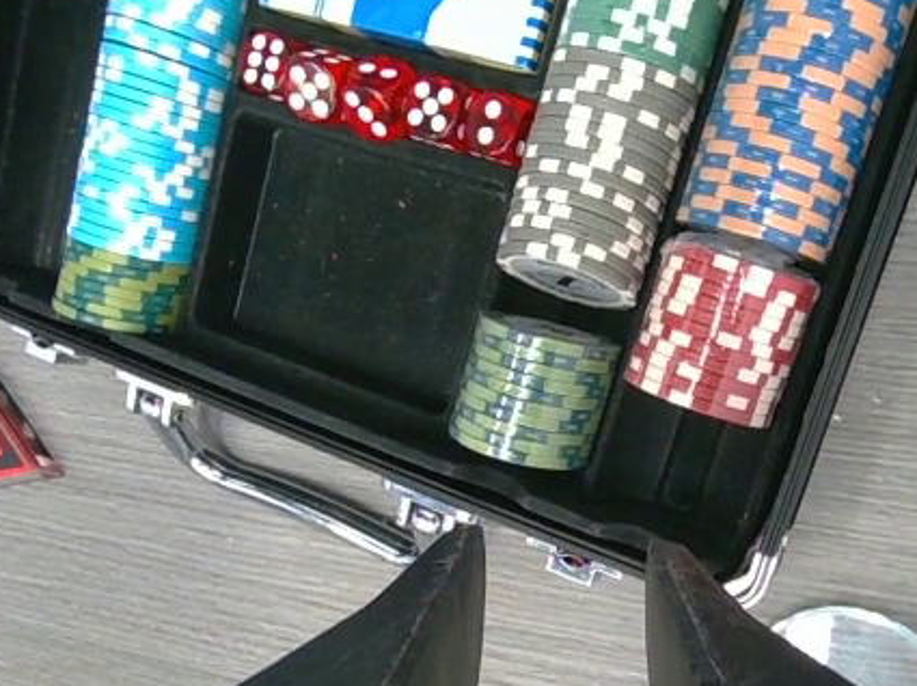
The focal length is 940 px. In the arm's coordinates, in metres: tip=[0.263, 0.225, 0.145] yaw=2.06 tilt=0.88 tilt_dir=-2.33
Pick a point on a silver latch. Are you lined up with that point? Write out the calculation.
Silver latch: at (568, 568)
Where the gripper would land if it went straight down: (716, 489)
Error right in the picture ≈ -0.036 m
Error up in the picture ≈ -0.021 m
Picture right, in the arm's axes = (cos(yaw), sin(yaw)) = (cos(2.06), sin(2.06)) = (-0.470, 0.883)
Picture up, in the arm's axes = (-sin(yaw), cos(yaw)) = (-0.883, -0.470)
Move = error right × picture right + error up × picture up = -0.036 × (-0.470, 0.883) + (-0.021) × (-0.883, -0.470) = (0.035, -0.022) m
Target = tip + move = (0.263, 0.225) + (0.035, -0.022) = (0.298, 0.203) m
Length of the move = √(0.035² + (-0.022)²) = 0.041 m
Lined up (within 0.02 m)? 0.041 ≥ 0.02, so no
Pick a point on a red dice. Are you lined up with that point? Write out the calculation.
Red dice: at (385, 74)
Where the gripper would land if it went straight down: (716, 489)
Error right in the picture ≈ -0.093 m
Error up in the picture ≈ 0.116 m
Picture right, in the arm's axes = (cos(yaw), sin(yaw)) = (cos(2.06), sin(2.06)) = (-0.470, 0.883)
Picture up, in the arm's axes = (-sin(yaw), cos(yaw)) = (-0.883, -0.470)
Move = error right × picture right + error up × picture up = -0.093 × (-0.470, 0.883) + 0.116 × (-0.883, -0.470) = (-0.059, -0.137) m
Target = tip + move = (0.263, 0.225) + (-0.059, -0.137) = (0.204, 0.088) m
Length of the move = √((-0.059)² + (-0.137)²) = 0.149 m
Lined up (within 0.02 m)? 0.149 ≥ 0.02, so no
